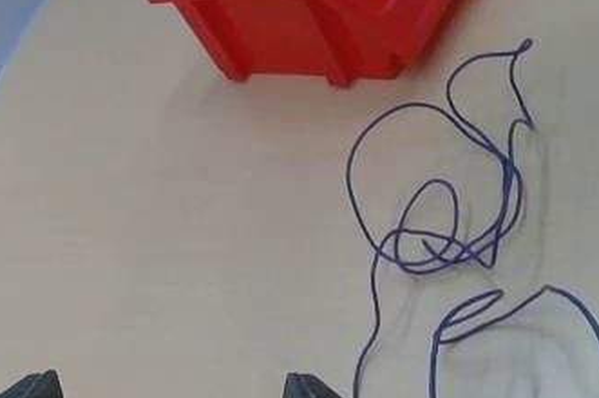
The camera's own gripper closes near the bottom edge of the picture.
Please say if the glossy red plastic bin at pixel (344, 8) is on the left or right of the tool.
Easy: right.
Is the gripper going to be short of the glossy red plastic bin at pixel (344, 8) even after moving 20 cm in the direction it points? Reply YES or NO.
YES
